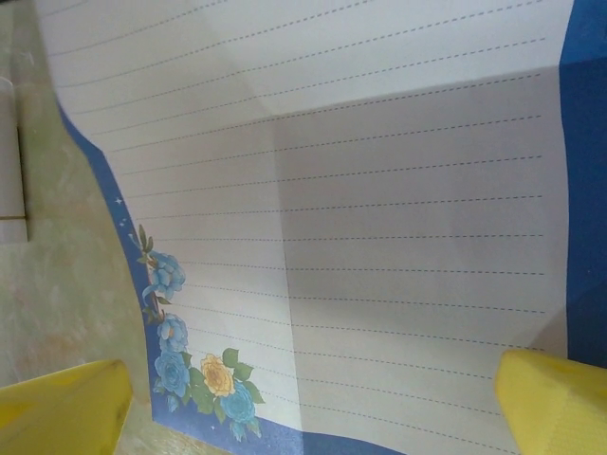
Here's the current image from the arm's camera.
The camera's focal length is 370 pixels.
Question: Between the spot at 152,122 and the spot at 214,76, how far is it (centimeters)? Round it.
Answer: 4cm.

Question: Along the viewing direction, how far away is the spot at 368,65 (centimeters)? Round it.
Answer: 11cm.

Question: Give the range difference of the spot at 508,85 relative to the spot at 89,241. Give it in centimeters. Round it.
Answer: -10cm.

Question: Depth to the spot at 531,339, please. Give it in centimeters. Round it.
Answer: 9cm.

